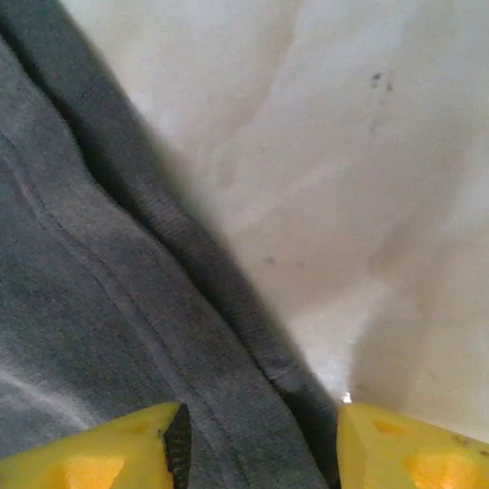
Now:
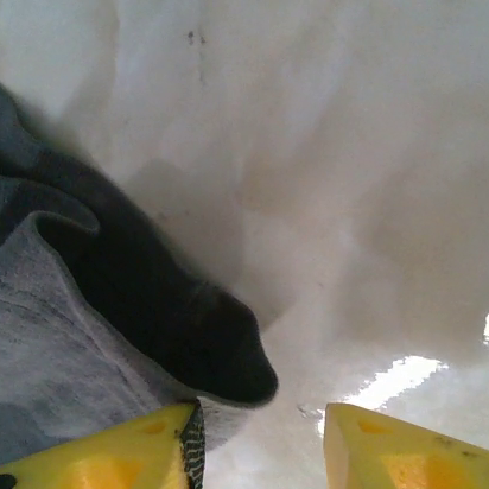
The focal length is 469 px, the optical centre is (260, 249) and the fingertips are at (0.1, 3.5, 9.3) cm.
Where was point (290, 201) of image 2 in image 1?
[429, 281]
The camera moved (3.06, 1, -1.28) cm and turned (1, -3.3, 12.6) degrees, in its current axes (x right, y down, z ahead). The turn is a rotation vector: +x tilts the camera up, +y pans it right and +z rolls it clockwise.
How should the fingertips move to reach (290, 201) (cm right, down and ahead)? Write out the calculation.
Match in image 1: (429, 281)
Lens distortion: small
Corrected for the turn = (429, 281) rotated by (-1, 3.3, -12.6) degrees = (464, 248)
Parallax in x = 464 - 290 = 174 px
Pixels from centre = 464 - 260 = 204 px
Depth = (focal length * move right - pixels from centre * move ahead) / parallax = (469 * 3.06 - 204 * (-1.28)) / 174 = (1435.14 - (-261.12)) / 174 = 1696.26 / 174 = 9.7 cm
Right of the camera = (x - centre x) * depth / focal length = (290 - 260) * 9.7 / 469 = 0.6 cm
Down from the camera = (y - centre y) * depth / focal length = (201 - 249) * 9.7 / 469 = -1.0 cm
From the fingertips = (right, down, depth) - fingertips = (0.6, -1.0, 9.7) - (0.1, 3.5, 9.3) = (0.5, -4.5, 0.4) cm
Between the fingers? no
